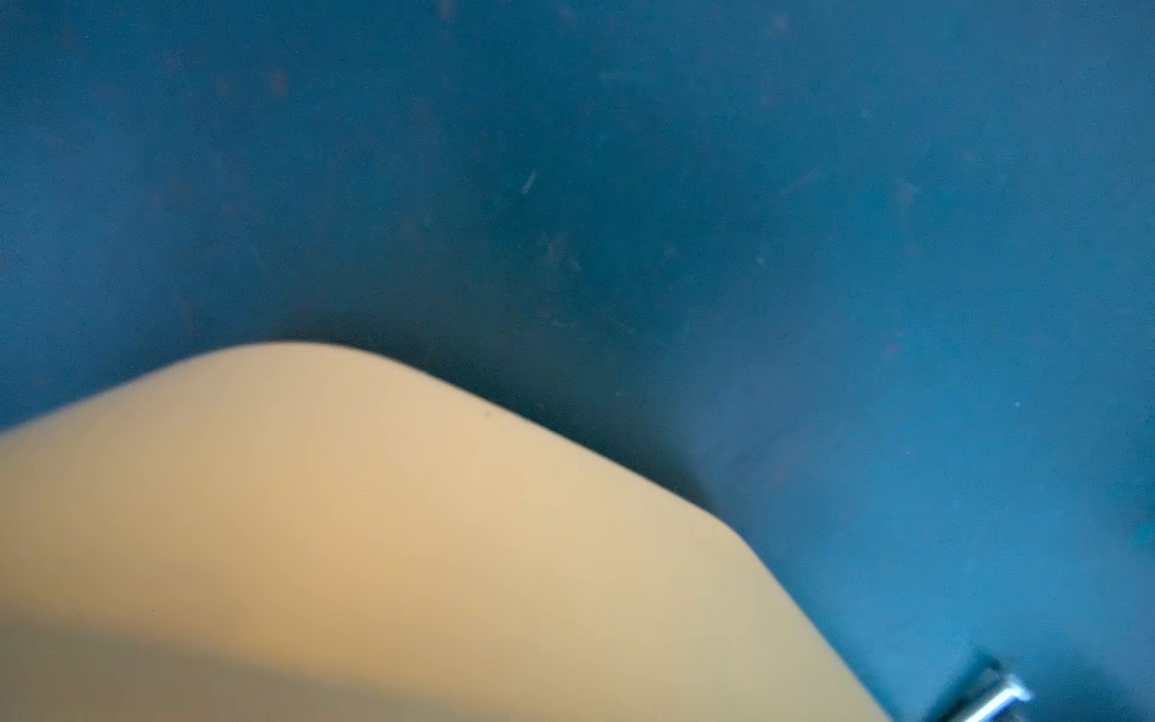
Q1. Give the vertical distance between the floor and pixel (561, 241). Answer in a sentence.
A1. It's 0 mm up.

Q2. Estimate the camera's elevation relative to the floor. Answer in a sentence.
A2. It's 76 mm up.

